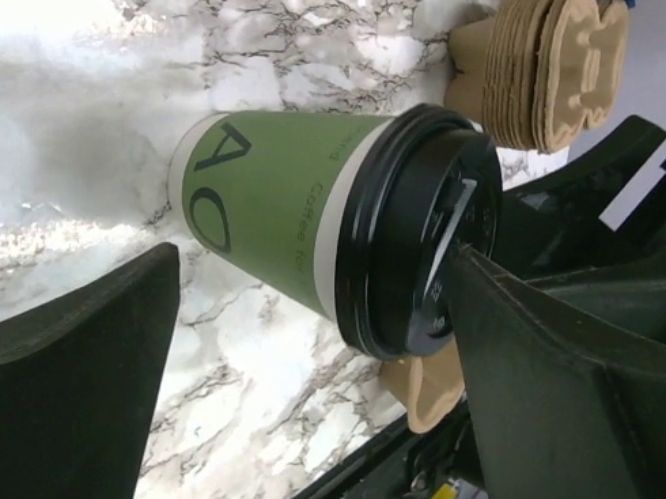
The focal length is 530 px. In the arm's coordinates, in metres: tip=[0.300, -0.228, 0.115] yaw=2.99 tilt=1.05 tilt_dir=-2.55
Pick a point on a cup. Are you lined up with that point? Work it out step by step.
Cup: pixel (341, 210)
Spot straight below the gripper: (116, 199)
Gap right in the picture ≈ 0.011 m
Gap up in the picture ≈ 0.011 m (as if seen from straight overhead; perspective puts the point's pixel below the landing spot)
Picture right, in the arm's axes = (cos(yaw), sin(yaw)) = (cos(2.99), sin(2.99)) = (-0.989, 0.151)
Picture up, in the arm's axes = (-sin(yaw), cos(yaw)) = (-0.151, -0.989)
Move = gap right × picture right + gap up × picture up = 0.011 × (-0.989, 0.151) + 0.011 × (-0.151, -0.989) = (-0.013, -0.009) m
Target = tip + move = (0.300, -0.228) + (-0.013, -0.009) = (0.287, -0.237) m
Distance to move = √((-0.013)² + (-0.009)²) = 0.016 m
Lined up (within 0.02 m)? 0.016 < 0.02, so yes
